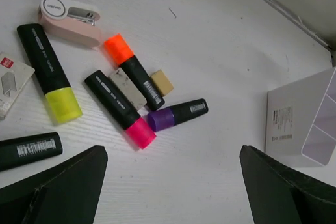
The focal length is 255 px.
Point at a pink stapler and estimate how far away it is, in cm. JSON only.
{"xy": [70, 21], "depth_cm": 26.8}
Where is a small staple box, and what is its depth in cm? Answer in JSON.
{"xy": [0, 84], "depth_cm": 22.6}
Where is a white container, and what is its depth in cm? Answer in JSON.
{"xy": [285, 123], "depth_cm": 45.6}
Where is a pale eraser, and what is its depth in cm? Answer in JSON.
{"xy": [127, 88], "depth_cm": 30.9}
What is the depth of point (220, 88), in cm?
43.1
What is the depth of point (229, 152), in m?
0.413
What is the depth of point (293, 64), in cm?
61.0
